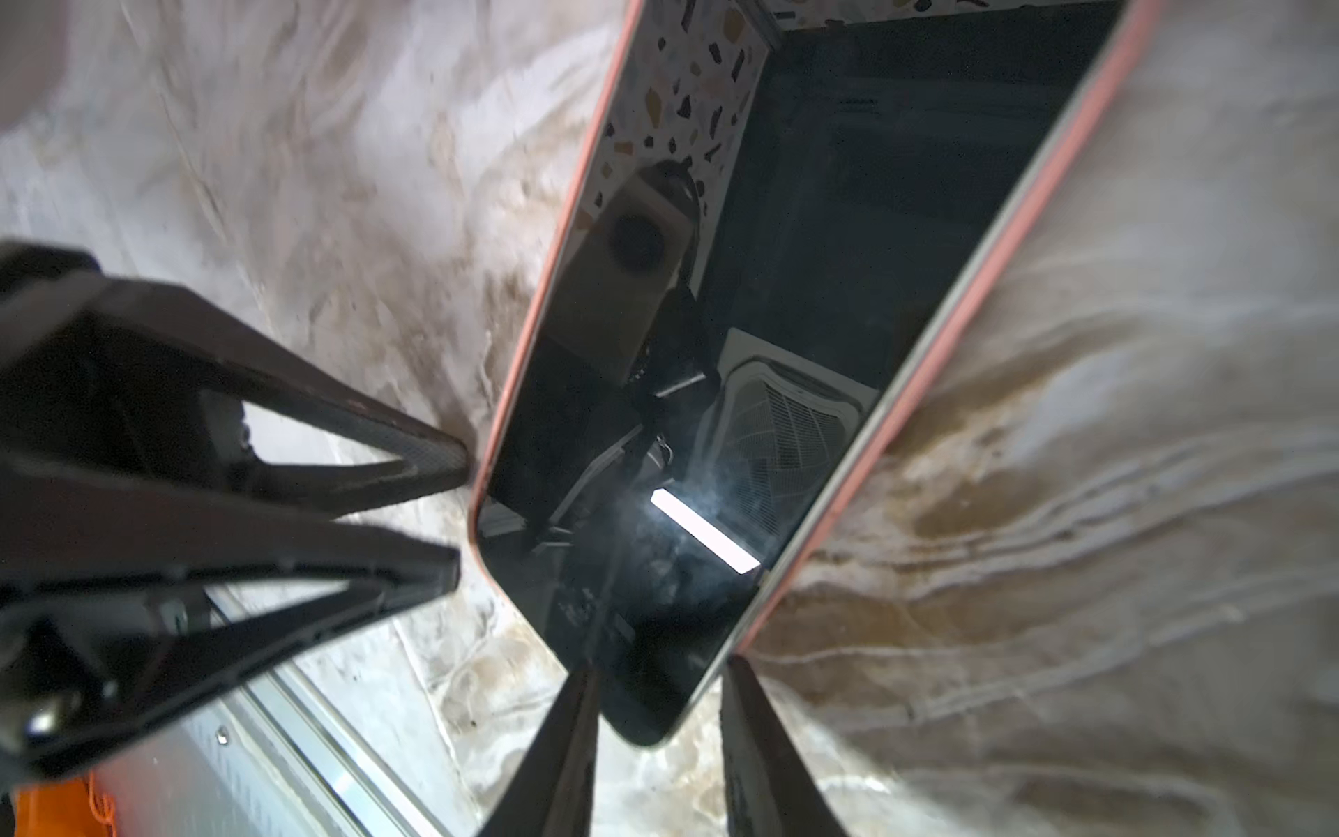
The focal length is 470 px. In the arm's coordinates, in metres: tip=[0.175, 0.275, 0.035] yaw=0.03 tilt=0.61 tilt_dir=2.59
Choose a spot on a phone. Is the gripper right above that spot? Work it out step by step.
Phone: pixel (816, 184)
Spot straight below the gripper: (697, 631)
Offset right in the image ≈ 0.026 m
Offset up in the image ≈ 0.088 m
Image right, in the arm's axes = (cos(yaw), sin(yaw)) = (cos(0.03), sin(0.03)) = (1.000, 0.030)
Image up, in the arm's axes = (-sin(yaw), cos(yaw)) = (-0.030, 1.000)
Move = offset right × image right + offset up × image up = 0.026 × (1.000, 0.030) + 0.088 × (-0.030, 1.000) = (0.023, 0.089) m
Goal = tip + move = (0.175, 0.275) + (0.023, 0.089) = (0.198, 0.364) m
Distance to move = √(0.023² + 0.089²) = 0.092 m
Lined up (within 0.02 m)? 0.092 ≥ 0.02, so no
